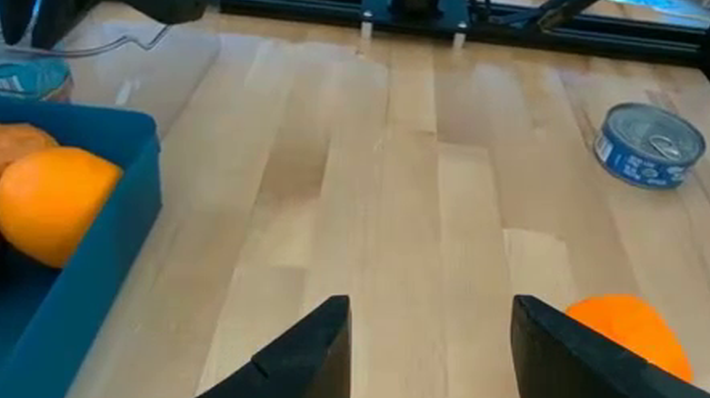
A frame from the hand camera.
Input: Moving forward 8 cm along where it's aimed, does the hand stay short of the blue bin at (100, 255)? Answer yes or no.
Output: yes
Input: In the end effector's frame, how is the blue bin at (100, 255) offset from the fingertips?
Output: The gripper should go 16.6 cm to the left, 5.9 cm down and 17.0 cm forward.
